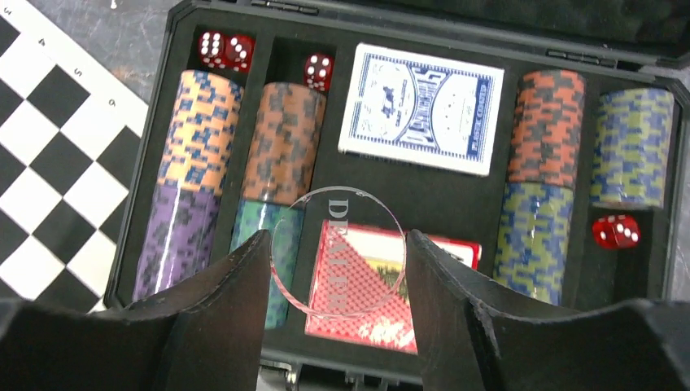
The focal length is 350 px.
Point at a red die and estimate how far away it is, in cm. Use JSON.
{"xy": [614, 228], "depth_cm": 21.9}
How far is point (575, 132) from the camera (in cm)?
20.1
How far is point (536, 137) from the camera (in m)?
0.202
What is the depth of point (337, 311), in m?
0.199
